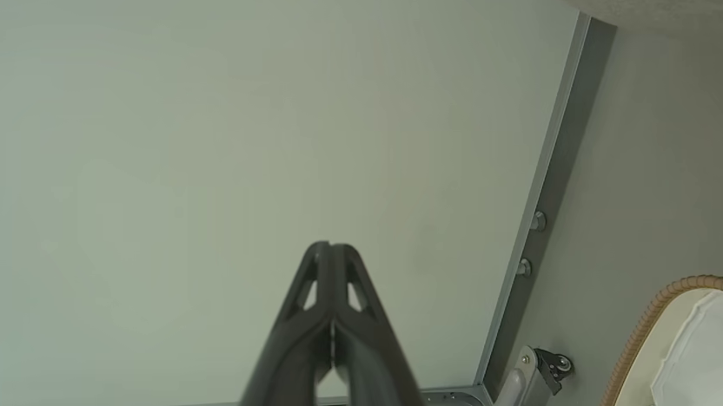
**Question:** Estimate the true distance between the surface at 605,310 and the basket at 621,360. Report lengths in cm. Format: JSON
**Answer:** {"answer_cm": 24.8}

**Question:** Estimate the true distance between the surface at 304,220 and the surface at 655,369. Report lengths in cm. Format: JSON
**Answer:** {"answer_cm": 48.0}

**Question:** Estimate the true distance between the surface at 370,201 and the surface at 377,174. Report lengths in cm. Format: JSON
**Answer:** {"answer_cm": 4.8}

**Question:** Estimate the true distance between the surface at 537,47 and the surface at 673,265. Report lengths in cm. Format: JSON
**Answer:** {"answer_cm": 33.6}

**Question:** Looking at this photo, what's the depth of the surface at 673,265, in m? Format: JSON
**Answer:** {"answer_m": 0.560}

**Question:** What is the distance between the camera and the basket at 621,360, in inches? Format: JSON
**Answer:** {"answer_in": 17.6}

